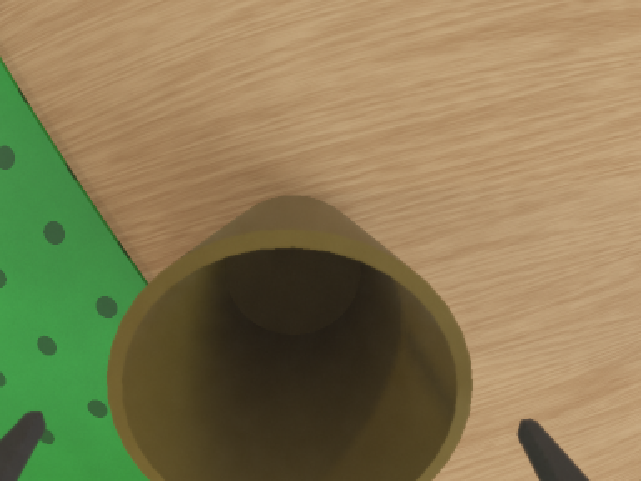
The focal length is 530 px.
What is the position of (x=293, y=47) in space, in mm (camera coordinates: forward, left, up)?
(149, 7, 57)

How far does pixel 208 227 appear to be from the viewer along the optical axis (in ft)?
0.533

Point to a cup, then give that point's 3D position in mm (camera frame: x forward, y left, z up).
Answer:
(290, 375), at (150, 9, -39)

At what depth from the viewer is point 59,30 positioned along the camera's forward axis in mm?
143

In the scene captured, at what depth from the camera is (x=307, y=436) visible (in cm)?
12.7

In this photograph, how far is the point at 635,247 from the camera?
17.0cm

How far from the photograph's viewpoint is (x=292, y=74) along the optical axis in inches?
5.94

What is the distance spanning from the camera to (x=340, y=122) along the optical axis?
155 millimetres

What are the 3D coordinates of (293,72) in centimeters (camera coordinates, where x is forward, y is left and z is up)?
(15.1, 0.7, 4.9)

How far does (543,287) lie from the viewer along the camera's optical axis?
0.567 ft

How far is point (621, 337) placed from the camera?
18.0 cm
